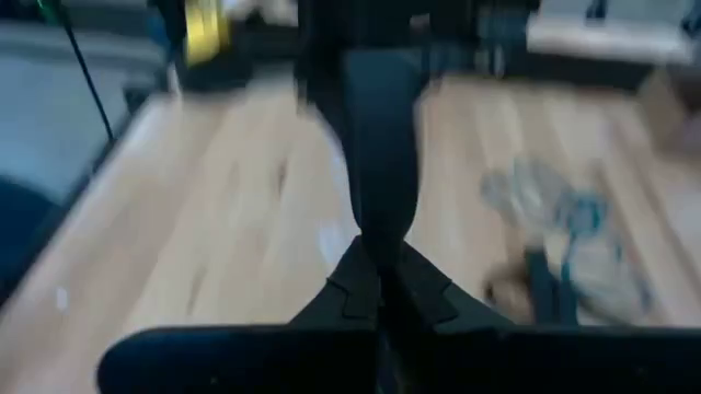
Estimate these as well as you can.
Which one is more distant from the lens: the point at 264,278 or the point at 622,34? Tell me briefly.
The point at 622,34 is further.
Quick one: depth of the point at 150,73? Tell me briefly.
The camera is 45.3 cm from the point at 150,73.
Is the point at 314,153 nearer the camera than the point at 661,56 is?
yes
